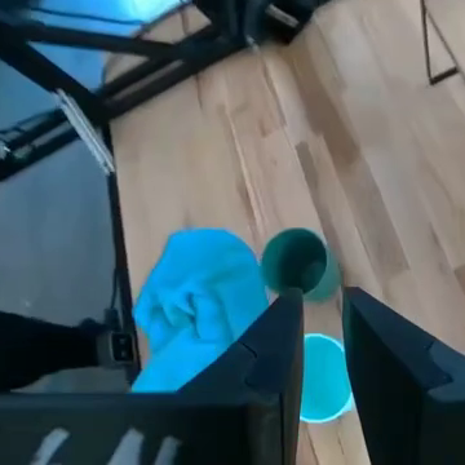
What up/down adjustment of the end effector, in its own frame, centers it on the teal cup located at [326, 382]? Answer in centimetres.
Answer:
down 28.0 cm
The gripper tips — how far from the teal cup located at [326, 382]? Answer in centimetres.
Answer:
41.3 cm
